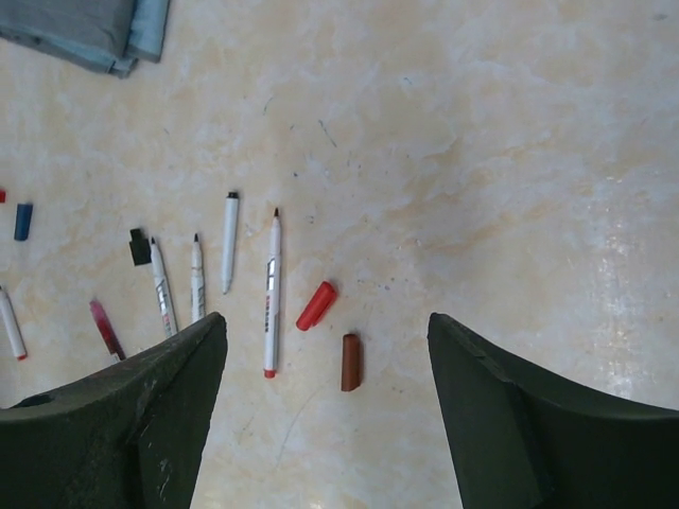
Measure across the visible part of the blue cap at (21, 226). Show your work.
True span ≈ 4.1 cm
Opposite edges: (20, 241), (25, 204)
Span in pixels = √((25 − 20)² + (241 − 204)²) = 37 px
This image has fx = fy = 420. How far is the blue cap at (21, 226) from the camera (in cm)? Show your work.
Depth = focal length × true span / span in pixels = 420 × 4.1 / 37 = 46.5 cm
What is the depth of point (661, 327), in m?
0.237
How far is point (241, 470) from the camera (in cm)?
36.7
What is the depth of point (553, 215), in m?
0.253
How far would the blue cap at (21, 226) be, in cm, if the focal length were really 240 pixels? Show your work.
Depth = focal length × true span / span in pixels = 240 × 4.1 / 37 = 26.6 cm
